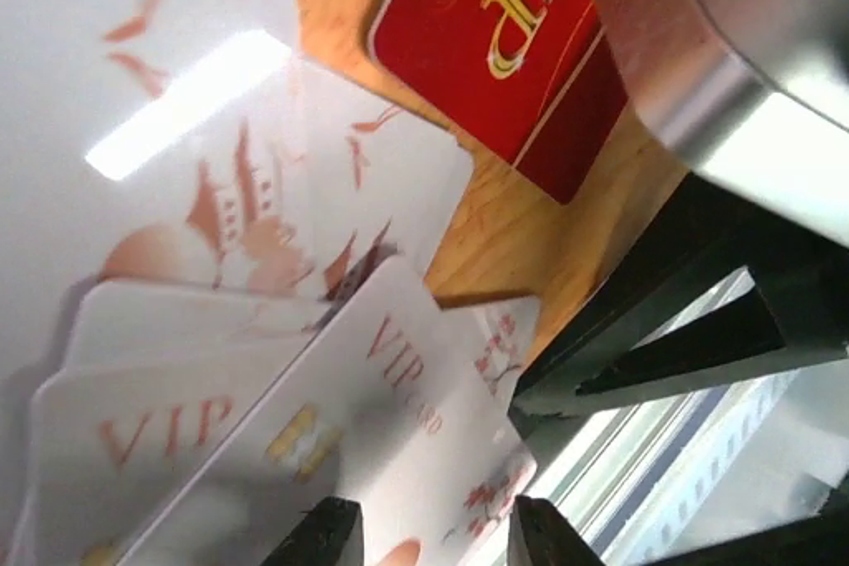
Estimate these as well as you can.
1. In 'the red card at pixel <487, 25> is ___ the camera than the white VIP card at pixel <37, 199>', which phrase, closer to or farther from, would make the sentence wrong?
Closer to
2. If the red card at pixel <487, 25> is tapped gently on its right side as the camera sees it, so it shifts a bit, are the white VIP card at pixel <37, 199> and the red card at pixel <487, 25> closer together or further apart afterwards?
Closer together
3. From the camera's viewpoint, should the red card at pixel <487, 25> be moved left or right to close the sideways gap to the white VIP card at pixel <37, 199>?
Left
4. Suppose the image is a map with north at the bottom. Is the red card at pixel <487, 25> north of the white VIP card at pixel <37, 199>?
No
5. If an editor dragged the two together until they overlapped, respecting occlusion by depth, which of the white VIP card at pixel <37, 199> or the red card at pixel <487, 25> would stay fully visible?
The white VIP card
